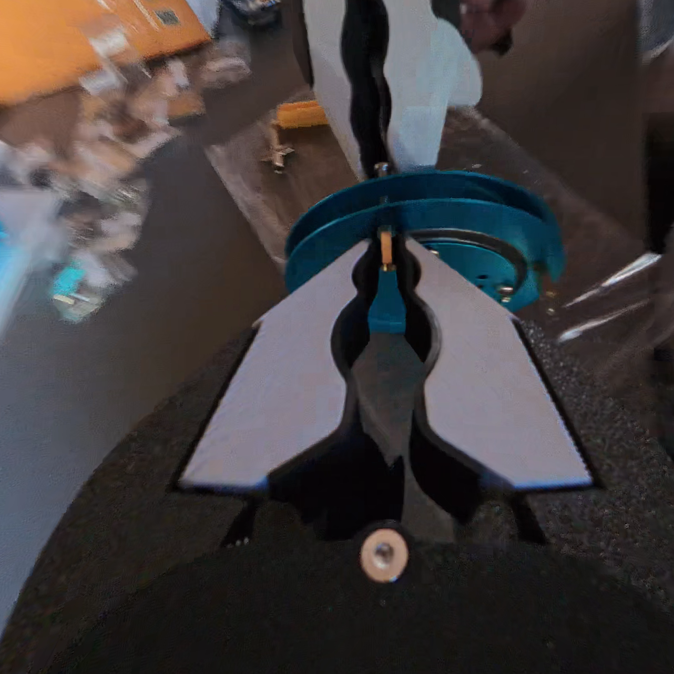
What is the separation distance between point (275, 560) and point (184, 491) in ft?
0.067

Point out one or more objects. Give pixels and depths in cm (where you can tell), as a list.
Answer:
- blue disc assembly [459, 213]: 13.2 cm
- orange box [39, 22]: 36.7 cm
- clear plastic sheet [612, 295]
- small brass post [385, 251]

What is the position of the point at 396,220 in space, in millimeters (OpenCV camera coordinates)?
(21, -41, 139)

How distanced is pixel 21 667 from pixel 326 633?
3.3 cm

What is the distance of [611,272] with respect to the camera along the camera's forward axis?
0.213 m

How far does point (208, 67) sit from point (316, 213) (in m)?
0.303

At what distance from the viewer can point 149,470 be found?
0.238 feet

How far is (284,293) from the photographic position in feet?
0.915

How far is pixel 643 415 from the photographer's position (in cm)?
19.4

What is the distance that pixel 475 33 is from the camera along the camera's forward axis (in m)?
0.185

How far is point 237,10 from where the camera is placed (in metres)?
0.358

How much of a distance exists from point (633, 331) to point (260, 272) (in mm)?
225

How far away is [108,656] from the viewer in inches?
2.04

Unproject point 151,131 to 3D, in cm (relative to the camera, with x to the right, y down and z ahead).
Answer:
(-15.4, -17.8, 36.0)

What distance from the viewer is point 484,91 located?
10.76 inches
